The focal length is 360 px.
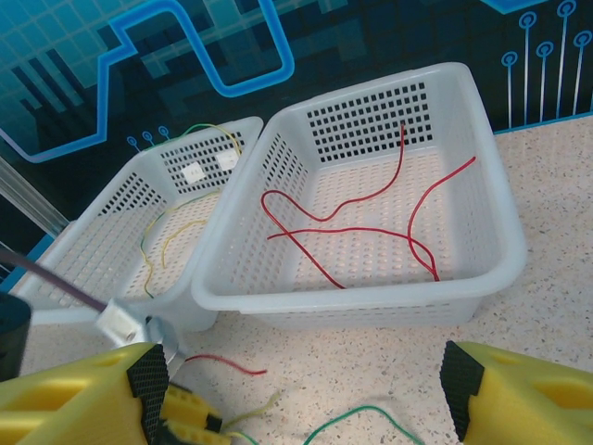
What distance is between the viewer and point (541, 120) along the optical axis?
0.48 meters

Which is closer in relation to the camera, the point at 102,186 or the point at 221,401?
the point at 221,401

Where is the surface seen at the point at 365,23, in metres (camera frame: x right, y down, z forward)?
(0.083, -0.249, 0.442)

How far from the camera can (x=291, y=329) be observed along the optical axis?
375 mm

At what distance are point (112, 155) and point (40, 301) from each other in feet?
1.08

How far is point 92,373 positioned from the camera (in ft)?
0.24

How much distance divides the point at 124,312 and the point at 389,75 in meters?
0.42

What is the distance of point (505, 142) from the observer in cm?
46.2

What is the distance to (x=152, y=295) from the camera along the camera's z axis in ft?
1.63

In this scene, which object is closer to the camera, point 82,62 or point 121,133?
point 82,62

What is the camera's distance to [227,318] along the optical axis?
0.42 m

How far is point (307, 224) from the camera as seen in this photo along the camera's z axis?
18.87 inches

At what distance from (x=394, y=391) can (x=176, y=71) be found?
0.51 m

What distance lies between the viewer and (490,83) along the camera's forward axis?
1.517ft

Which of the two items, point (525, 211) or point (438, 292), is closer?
point (438, 292)

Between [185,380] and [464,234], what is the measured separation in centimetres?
32.4

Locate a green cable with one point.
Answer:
[368, 408]

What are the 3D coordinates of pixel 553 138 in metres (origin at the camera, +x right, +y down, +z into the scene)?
(0.309, -0.106, 0.434)
